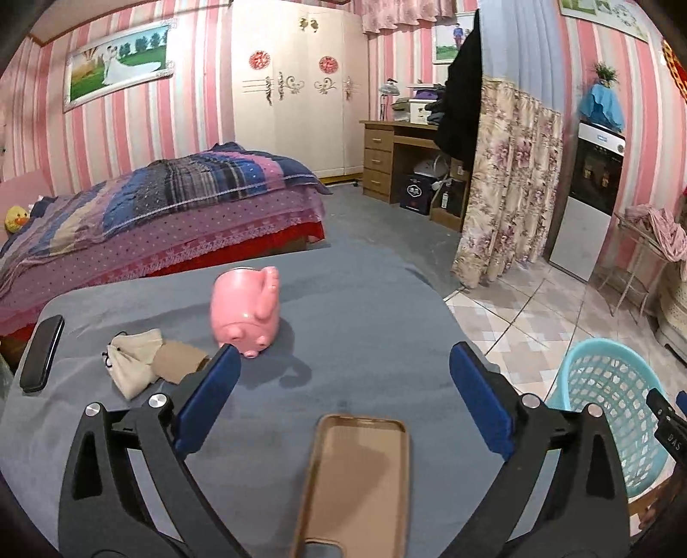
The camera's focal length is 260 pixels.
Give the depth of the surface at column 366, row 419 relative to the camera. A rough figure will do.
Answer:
20 cm
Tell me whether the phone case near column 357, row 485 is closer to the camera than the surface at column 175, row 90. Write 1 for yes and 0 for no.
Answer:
1
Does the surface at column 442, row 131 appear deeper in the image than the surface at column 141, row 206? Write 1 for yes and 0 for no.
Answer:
1
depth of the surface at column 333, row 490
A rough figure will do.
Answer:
15 cm
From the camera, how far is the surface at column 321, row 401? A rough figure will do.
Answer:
22 cm
